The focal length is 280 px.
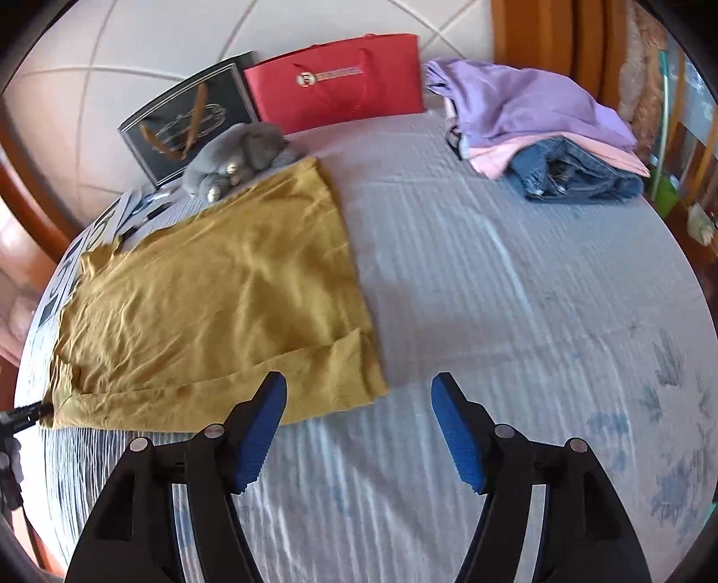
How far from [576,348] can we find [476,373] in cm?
8.4

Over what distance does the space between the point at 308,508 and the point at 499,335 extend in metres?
0.172

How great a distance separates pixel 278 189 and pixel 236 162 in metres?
0.088

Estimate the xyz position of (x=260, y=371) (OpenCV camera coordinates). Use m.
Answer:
(-0.070, 0.047, 0.192)

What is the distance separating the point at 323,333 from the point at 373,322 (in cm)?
3.7

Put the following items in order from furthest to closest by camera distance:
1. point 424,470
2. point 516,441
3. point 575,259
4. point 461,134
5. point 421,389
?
point 461,134, point 575,259, point 421,389, point 424,470, point 516,441

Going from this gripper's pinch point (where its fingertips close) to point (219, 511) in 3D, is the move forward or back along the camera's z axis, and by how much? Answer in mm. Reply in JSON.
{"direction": "back", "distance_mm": 85}

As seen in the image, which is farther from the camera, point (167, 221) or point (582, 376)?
point (167, 221)

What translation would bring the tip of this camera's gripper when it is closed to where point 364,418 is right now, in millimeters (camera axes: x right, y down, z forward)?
(3, 33, 37)

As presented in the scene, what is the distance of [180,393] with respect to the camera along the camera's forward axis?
19.4 cm

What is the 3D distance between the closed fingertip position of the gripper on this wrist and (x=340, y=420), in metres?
0.054

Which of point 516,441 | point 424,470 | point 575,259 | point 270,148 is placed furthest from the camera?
point 270,148

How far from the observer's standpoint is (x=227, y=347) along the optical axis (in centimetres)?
21.1

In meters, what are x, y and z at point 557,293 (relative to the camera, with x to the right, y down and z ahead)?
(0.158, -0.010, 0.180)

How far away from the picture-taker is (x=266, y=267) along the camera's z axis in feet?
0.780

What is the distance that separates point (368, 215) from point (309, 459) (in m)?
0.214

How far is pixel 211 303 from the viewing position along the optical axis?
0.233m

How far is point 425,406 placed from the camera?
163mm

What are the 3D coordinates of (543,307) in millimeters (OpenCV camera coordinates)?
(140, 1, 177)

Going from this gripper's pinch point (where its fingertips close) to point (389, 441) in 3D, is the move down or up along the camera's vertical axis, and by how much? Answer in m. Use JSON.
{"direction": "down", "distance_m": 0.045}

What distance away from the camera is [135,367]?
8.41 inches

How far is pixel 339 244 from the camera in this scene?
0.776ft

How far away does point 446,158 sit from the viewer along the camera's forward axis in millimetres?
288

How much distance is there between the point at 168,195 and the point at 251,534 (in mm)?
533

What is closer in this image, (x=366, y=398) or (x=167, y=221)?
(x=366, y=398)

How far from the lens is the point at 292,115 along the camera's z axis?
0.377 metres

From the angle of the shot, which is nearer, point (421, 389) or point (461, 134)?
point (421, 389)
